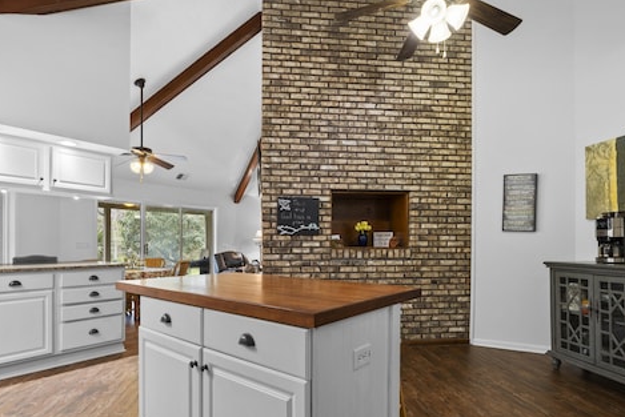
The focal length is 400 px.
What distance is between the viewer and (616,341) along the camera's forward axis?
2.80 meters

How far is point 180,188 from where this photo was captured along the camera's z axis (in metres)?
8.86

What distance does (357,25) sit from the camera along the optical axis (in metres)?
4.34

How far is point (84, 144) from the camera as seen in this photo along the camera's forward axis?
3.86 metres

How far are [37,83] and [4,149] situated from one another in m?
0.66

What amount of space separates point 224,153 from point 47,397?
20.2 ft

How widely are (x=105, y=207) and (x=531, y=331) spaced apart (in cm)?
644

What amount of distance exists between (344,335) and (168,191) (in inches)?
313

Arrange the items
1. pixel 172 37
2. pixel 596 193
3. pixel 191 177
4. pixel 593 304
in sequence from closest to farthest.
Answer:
pixel 593 304, pixel 596 193, pixel 172 37, pixel 191 177

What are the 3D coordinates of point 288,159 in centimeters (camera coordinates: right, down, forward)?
(-25, -49, 411)

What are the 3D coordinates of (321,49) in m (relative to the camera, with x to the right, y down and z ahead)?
(0.09, -1.63, 4.27)

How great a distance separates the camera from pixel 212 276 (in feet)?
7.45

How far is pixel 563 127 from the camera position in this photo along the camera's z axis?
3968mm

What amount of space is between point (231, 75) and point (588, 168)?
197 inches

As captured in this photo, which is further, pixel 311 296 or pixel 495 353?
pixel 495 353

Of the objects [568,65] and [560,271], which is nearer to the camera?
[560,271]

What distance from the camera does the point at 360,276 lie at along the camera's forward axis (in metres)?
4.11

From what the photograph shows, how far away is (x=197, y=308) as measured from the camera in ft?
5.24

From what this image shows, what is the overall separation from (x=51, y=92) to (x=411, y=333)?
4.19 m

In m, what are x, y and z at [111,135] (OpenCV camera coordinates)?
(-2.06, -0.74, 4.07)

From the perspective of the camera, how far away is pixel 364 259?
4.13m

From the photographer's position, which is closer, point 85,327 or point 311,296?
point 311,296

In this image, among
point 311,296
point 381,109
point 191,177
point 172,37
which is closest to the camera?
point 311,296
